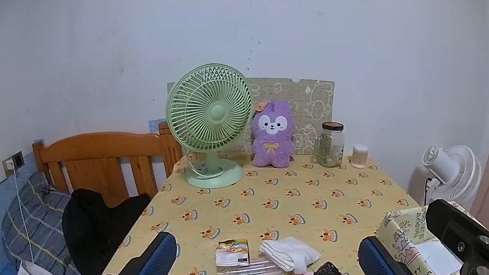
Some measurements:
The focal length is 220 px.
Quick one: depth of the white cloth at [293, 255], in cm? 30.5 centimetres.
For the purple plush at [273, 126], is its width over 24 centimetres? No.
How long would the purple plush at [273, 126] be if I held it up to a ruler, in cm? 21.7 centimetres.
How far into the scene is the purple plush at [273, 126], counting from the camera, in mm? 696 millimetres.
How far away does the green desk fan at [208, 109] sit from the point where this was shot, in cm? 46.9 centimetres.
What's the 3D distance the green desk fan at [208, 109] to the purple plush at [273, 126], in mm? 271 millimetres.
